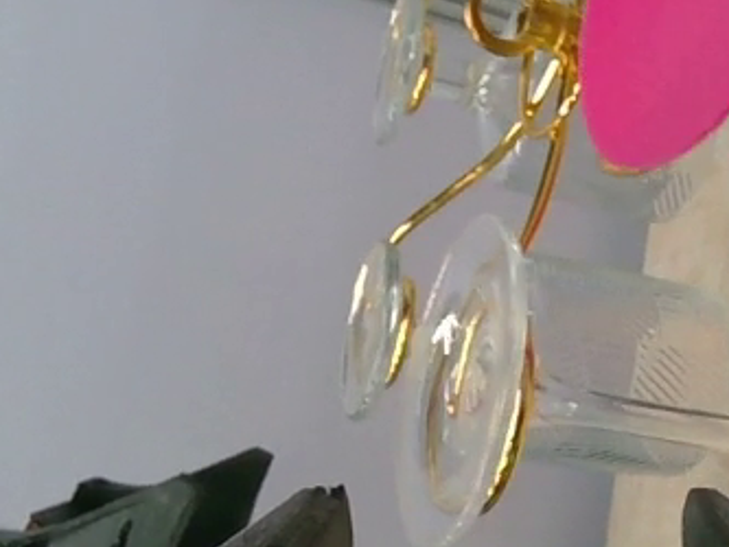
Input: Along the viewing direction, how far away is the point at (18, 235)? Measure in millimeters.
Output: 869mm
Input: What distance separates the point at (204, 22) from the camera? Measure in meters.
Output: 0.927m
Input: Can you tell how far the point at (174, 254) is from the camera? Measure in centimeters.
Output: 88.9cm
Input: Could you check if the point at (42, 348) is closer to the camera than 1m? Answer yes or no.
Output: Yes
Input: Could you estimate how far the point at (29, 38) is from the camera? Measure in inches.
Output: 35.3in
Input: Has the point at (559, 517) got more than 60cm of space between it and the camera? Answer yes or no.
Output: Yes
